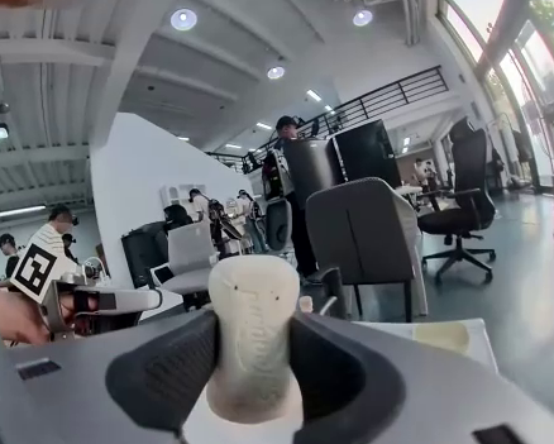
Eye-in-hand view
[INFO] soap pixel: (253, 325)
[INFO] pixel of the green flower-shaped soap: Not found
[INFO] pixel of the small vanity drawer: Not found
